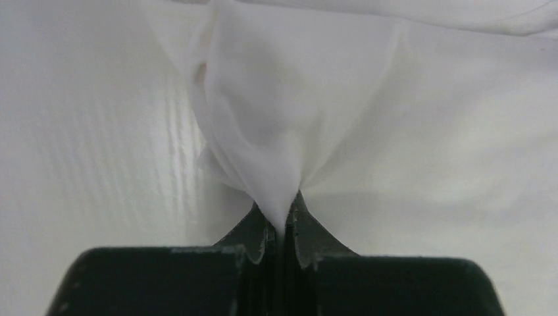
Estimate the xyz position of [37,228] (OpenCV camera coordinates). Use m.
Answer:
(-0.126, 0.035, 0.144)

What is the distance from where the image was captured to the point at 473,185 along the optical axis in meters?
0.15

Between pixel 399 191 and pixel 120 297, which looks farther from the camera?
pixel 399 191

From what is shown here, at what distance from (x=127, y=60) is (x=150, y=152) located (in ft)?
0.14

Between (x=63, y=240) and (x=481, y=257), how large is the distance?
0.759 ft

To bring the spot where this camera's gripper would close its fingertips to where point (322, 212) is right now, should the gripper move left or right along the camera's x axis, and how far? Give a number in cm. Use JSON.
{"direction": "right", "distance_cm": 2.2}

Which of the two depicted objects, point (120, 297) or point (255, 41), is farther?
point (255, 41)

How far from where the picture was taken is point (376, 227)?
0.16 meters

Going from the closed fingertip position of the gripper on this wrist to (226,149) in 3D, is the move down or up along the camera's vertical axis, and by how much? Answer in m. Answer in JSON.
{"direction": "up", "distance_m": 0.023}

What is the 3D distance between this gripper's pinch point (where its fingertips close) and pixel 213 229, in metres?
0.04

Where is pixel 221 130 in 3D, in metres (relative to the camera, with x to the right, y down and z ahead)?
(-0.029, -0.014, 0.133)

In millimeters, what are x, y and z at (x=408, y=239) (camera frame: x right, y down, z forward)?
(70, 44, 159)

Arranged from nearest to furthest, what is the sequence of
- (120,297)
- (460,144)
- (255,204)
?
1. (120,297)
2. (255,204)
3. (460,144)

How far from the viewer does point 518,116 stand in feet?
0.47

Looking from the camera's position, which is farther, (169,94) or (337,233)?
(337,233)

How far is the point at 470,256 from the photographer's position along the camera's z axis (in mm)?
162

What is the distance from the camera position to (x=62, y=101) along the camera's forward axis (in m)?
0.13

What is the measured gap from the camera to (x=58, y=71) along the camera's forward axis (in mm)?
126

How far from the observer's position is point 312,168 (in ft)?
0.47

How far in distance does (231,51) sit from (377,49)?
6.7cm

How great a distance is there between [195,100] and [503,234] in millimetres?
183

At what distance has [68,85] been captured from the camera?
12.8 cm

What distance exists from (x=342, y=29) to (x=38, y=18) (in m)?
0.13

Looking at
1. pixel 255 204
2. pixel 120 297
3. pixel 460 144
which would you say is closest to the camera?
pixel 120 297

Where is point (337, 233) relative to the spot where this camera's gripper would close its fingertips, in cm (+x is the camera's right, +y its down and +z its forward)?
(3.1, 2.3, 0.7)

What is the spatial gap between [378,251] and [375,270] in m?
0.14

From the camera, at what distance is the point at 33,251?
0.482 ft
